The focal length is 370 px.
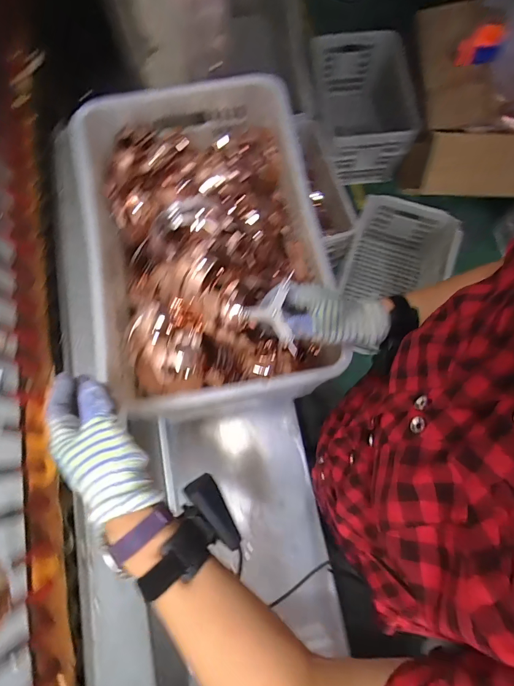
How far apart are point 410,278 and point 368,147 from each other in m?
0.557

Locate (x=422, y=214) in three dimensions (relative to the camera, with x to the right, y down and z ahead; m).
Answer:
(0.613, -0.477, 1.371)

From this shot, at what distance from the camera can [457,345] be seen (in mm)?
293

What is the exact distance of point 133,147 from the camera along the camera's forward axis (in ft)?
2.017

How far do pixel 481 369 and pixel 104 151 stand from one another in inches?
27.26

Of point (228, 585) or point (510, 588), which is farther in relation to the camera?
point (228, 585)

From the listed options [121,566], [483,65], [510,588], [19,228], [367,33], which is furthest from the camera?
[367,33]

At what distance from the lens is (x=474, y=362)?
26.7cm

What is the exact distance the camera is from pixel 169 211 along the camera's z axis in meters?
0.595

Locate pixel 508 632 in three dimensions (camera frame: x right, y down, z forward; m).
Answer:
(0.119, 0.137, 0.176)

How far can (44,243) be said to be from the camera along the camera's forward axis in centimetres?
65.7

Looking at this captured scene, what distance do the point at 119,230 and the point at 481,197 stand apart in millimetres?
1520

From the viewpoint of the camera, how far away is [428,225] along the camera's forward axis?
1.411 meters

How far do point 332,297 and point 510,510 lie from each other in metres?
0.307

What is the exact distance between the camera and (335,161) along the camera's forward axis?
1.522 metres

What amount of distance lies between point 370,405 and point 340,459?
0.299ft

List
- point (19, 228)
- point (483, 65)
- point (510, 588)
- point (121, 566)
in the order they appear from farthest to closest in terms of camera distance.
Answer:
point (483, 65)
point (19, 228)
point (121, 566)
point (510, 588)

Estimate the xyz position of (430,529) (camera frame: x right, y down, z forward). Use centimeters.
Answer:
(12.2, 13.1, 25.8)

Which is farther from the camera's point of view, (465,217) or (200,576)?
(465,217)

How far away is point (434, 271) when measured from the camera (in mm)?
1546

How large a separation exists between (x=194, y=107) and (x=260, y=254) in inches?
11.12

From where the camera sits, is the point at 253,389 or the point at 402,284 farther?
the point at 402,284

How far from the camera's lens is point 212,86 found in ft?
2.006
